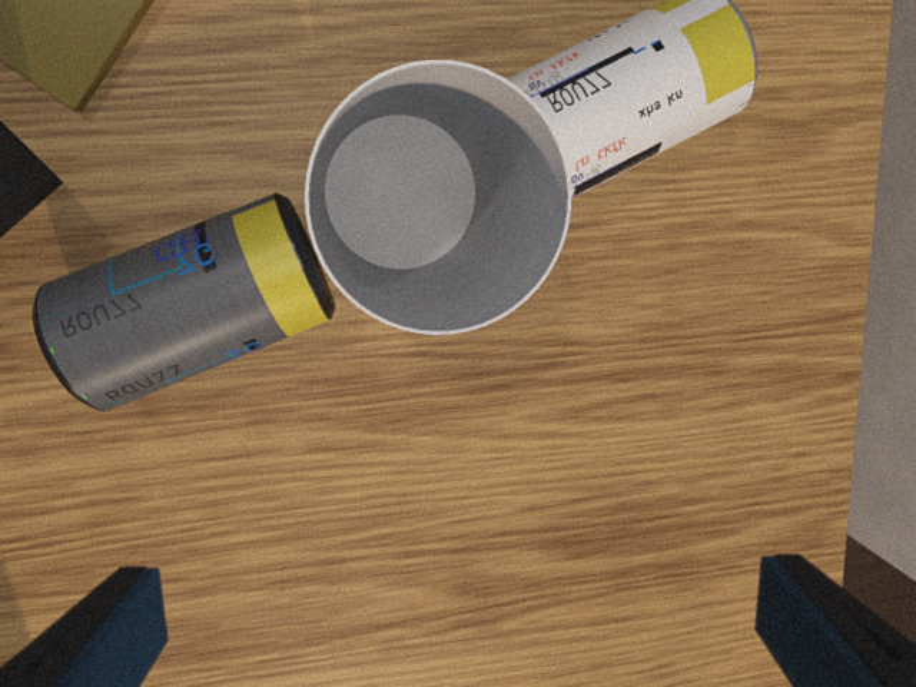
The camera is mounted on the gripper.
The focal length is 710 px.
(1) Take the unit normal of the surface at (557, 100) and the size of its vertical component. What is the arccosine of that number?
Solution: roughly 26 deg
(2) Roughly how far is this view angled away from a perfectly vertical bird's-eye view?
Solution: roughly 17 deg
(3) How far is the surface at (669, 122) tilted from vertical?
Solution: roughly 57 deg
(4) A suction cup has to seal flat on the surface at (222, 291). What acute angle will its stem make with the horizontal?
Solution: roughly 86 deg
